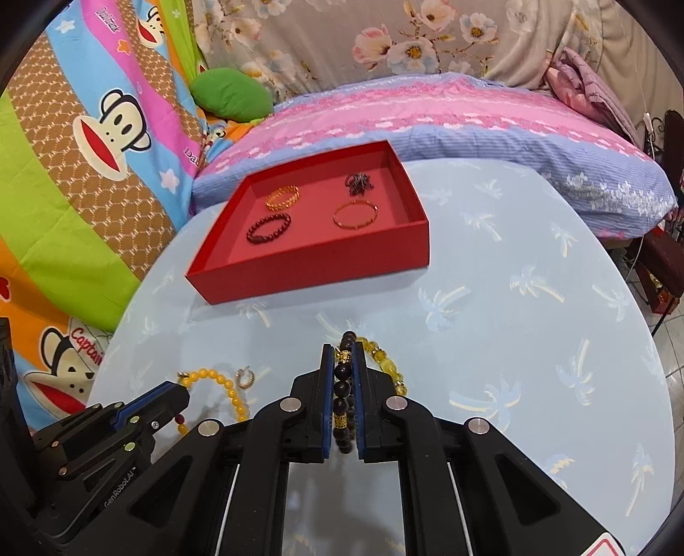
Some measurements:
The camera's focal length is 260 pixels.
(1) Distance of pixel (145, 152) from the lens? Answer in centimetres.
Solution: 36.6 centimetres
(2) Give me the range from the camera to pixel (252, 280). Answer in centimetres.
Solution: 24.2 centimetres
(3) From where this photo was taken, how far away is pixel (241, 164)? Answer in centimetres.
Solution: 49.4 centimetres
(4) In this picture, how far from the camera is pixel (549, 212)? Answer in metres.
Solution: 0.243 metres
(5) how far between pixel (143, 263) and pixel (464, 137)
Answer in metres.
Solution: 0.611 metres
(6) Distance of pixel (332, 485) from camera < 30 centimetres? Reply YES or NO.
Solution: YES
